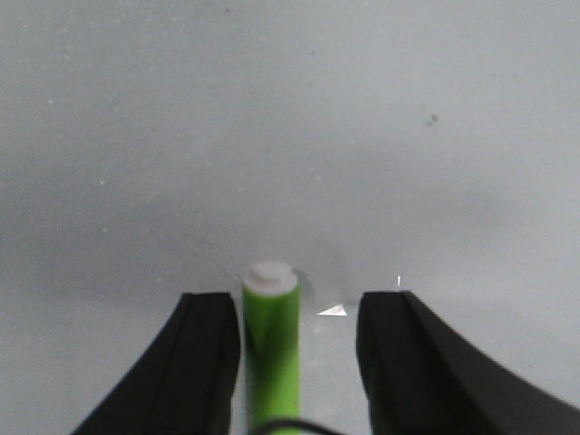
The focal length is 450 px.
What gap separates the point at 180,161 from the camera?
12.4cm

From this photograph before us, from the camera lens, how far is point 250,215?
0.419 ft

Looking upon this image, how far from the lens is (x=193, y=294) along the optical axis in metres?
0.11

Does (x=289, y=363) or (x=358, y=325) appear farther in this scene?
(x=289, y=363)

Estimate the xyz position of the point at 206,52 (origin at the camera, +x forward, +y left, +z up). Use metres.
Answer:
(0.118, 0.021, 0.041)

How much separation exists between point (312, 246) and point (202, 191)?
3.5 cm

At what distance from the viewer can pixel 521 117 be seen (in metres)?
0.12

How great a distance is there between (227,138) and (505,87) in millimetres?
77

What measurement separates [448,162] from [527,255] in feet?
0.12

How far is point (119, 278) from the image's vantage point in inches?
5.15

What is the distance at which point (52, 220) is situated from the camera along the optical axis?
0.13m

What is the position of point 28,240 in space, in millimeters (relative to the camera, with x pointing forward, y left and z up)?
(128, 73, -10)

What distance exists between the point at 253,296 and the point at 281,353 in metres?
0.02

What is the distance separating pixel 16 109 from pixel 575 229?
6.28 inches

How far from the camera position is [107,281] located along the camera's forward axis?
0.430ft

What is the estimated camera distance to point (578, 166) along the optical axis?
127 millimetres

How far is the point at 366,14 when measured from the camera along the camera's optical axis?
0.384 feet

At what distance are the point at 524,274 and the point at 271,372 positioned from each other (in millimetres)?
81

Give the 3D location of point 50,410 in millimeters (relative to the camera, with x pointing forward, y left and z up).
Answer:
(140, 74, -63)
